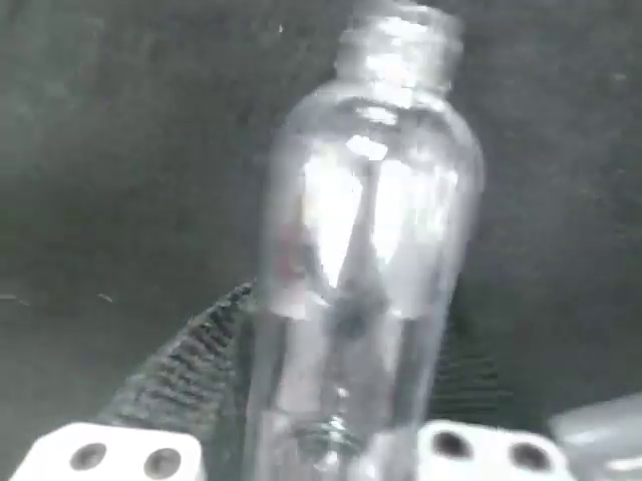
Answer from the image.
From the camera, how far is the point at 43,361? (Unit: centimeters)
Roughly 15 centimeters
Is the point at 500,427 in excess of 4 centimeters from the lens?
Yes
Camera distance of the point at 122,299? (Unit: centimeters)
Roughly 14 centimeters
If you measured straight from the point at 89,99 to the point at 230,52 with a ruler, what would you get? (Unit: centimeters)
Roughly 4 centimeters
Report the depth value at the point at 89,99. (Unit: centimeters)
Roughly 13 centimeters
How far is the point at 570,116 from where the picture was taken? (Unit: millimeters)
Roughly 110 millimeters
